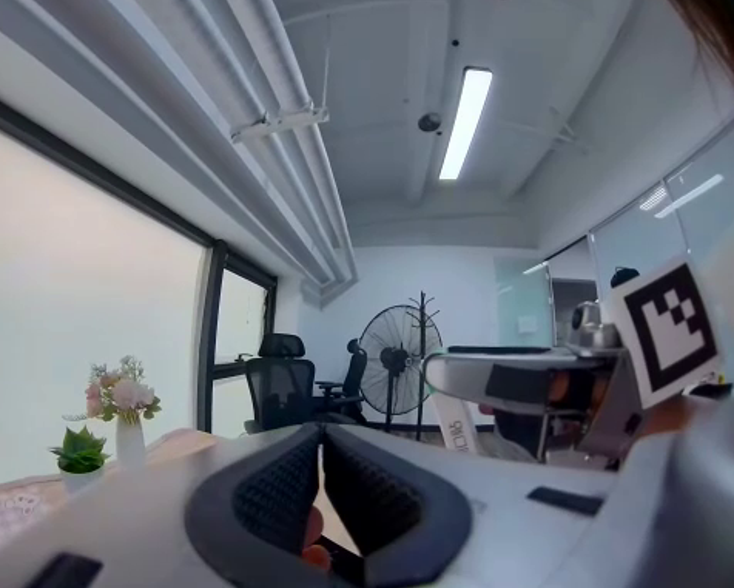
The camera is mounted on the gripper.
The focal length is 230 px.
What's the camera depth reading for the point at (335, 148) (centimeters)? Roughly is fine. Spell it out.
two hundred fifty-two centimetres
What's the camera depth reading for the point at (252, 380) (centimeters)? Roughly is fine. Spell it out.
one hundred thirty-four centimetres
What's the camera depth reading for the point at (336, 289) (centimeters)? Roughly is fine. Spell it out.
three hundred twenty-six centimetres
What's the camera depth reading for the point at (235, 108) (centimeters)? Roughly is fine. Spell it out.
sixty-eight centimetres
What's the camera depth reading for the point at (417, 162) (centimeters)? Roughly is fine. Spell it out.
two hundred sixty-eight centimetres
What's the camera depth reading for the point at (528, 266) (centimeters)? Roughly is fine. Spell it out.
three hundred twenty-nine centimetres
At what distance from the camera does the point at (108, 323) appear (centimeters)? Roughly is fine. Spell it out.
sixty-three centimetres
Find the distance between the point at (335, 148) and the point at (417, 162). [centimeters] Roughly is fine. Spell it out.
ninety-eight centimetres
